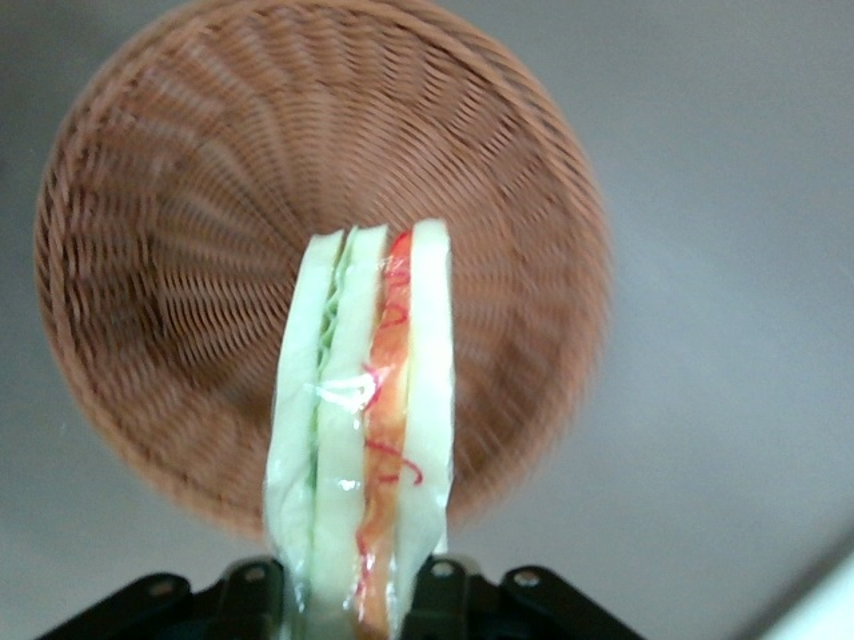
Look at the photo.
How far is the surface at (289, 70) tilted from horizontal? about 56°
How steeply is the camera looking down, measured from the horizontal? about 79°
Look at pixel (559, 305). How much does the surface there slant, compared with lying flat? about 59°
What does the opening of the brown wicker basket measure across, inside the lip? about 27 cm
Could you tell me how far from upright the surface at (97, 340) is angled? about 36°
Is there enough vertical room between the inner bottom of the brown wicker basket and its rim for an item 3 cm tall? yes
